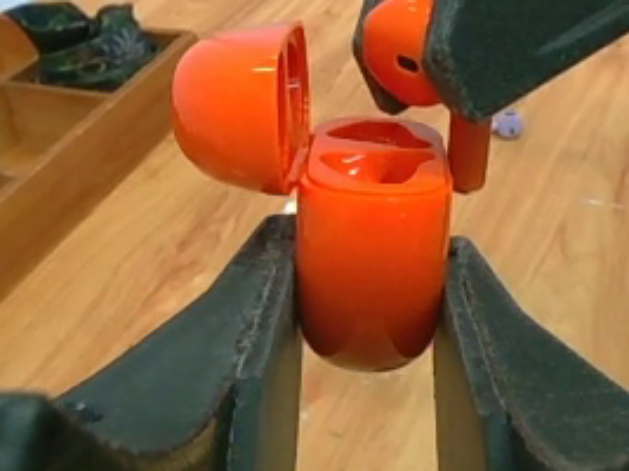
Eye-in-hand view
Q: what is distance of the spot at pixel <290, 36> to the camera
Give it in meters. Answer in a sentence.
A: The spot at pixel <290, 36> appears at a camera distance of 0.119 m.
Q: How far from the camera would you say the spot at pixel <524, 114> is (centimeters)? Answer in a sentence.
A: In camera coordinates, the spot at pixel <524, 114> has a depth of 56.4 cm.
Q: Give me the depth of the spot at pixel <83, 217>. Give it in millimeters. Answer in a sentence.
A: The spot at pixel <83, 217> lies at roughly 531 mm from the camera.
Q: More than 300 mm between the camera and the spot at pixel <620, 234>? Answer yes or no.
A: Yes
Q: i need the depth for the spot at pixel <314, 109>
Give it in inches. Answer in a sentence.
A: The range from the camera to the spot at pixel <314, 109> is 23.6 in.
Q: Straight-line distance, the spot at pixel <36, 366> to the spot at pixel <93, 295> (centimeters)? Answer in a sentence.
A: The straight-line distance between the spot at pixel <36, 366> and the spot at pixel <93, 295> is 5.0 cm.
